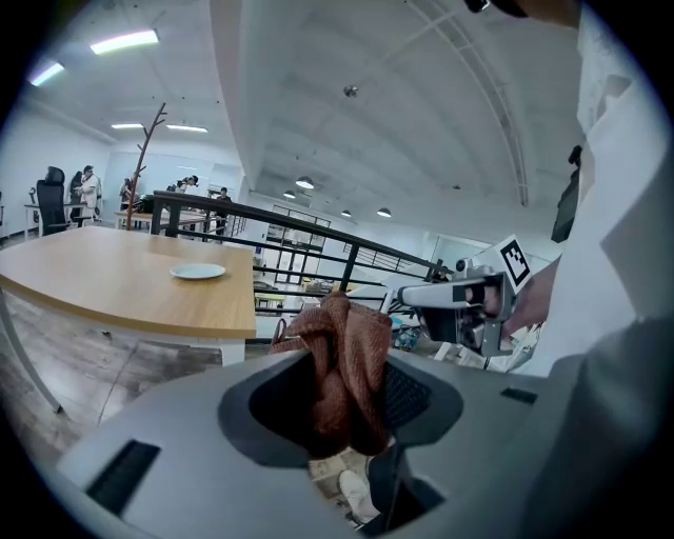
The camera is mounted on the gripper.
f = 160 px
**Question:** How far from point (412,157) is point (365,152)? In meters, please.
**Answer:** approx. 1.23 meters

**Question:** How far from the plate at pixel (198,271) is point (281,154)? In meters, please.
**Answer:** approx. 5.41 meters

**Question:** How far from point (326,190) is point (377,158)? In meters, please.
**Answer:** approx. 2.92 meters

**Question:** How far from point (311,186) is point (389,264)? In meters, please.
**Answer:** approx. 4.04 meters

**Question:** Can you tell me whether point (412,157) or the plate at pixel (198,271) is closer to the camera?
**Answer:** the plate at pixel (198,271)

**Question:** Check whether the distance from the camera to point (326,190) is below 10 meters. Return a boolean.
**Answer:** true

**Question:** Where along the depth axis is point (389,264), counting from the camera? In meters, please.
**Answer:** approx. 6.12 meters

